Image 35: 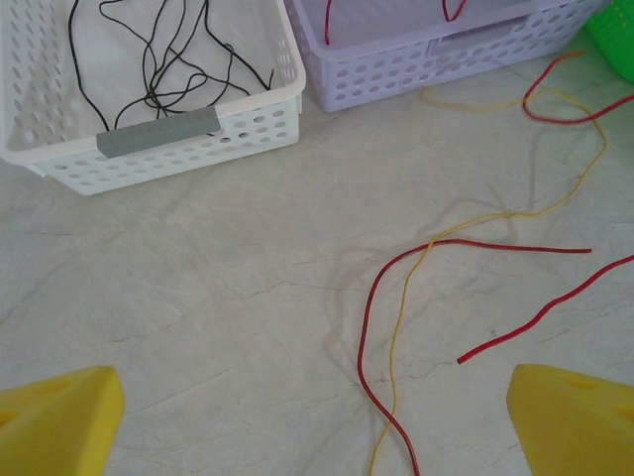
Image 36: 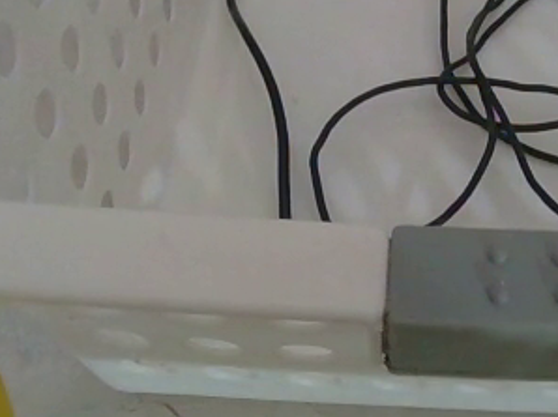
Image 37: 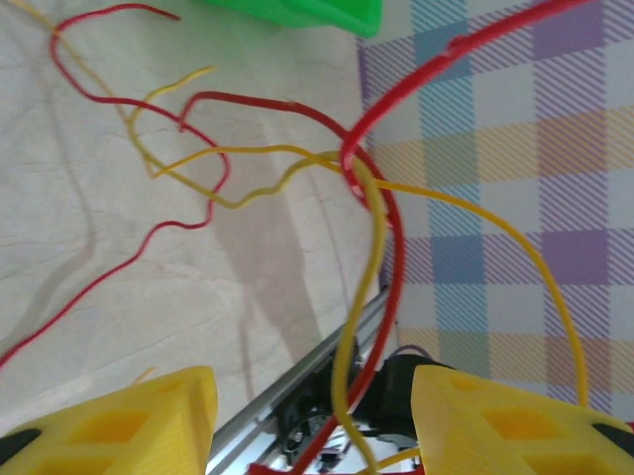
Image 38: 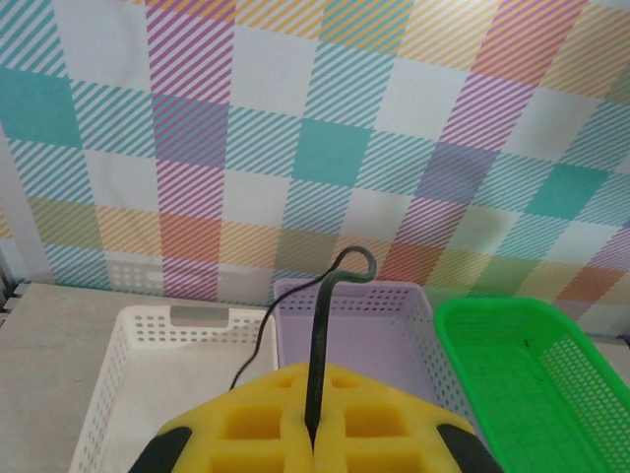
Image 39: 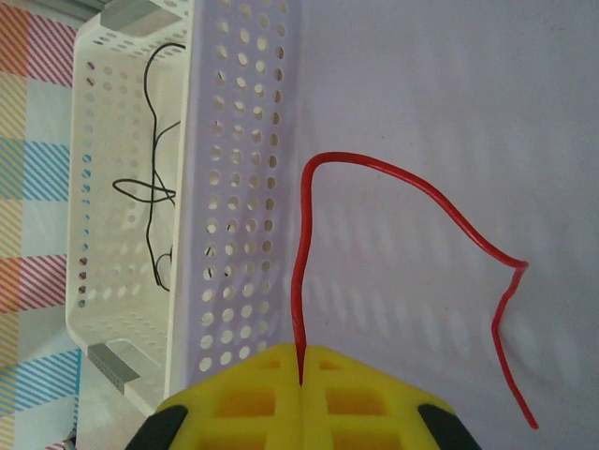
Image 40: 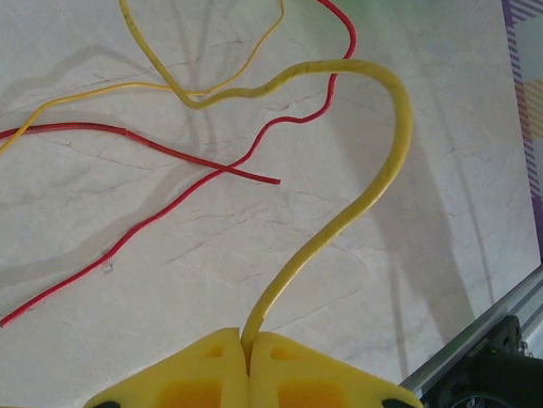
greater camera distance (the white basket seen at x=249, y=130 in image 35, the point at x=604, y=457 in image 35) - the white basket seen at x=249, y=130 in image 35
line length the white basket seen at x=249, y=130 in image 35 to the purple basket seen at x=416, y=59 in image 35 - 14.2 cm
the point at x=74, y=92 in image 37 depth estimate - 22.4 cm
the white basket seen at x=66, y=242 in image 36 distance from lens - 8.0 cm
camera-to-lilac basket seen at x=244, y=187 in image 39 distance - 24.1 cm
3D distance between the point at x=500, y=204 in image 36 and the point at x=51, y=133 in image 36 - 9.7 cm
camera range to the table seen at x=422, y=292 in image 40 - 39.2 cm
